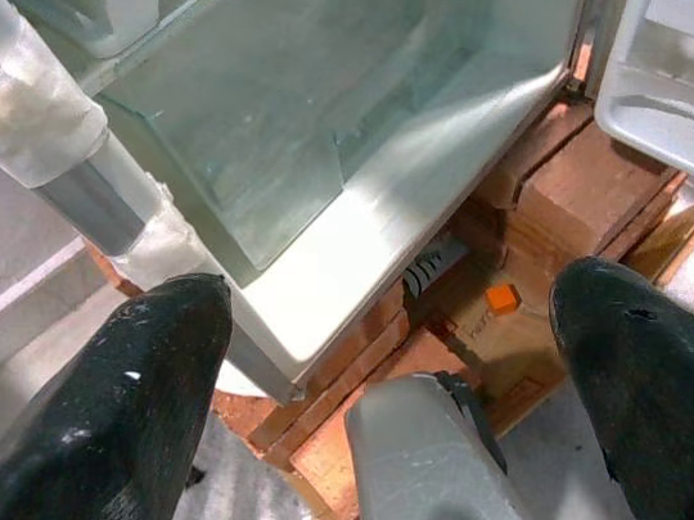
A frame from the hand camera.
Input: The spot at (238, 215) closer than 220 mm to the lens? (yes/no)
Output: No.
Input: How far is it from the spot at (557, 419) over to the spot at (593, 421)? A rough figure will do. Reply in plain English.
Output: About 570 mm apart.
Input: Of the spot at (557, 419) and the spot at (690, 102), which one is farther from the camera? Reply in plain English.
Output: The spot at (557, 419) sits farther back.
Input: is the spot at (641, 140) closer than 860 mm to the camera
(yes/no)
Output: Yes.
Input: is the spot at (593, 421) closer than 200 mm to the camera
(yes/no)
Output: Yes.
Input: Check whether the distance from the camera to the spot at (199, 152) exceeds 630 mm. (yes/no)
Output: No.
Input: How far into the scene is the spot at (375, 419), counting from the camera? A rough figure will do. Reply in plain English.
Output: 281 mm from the camera.
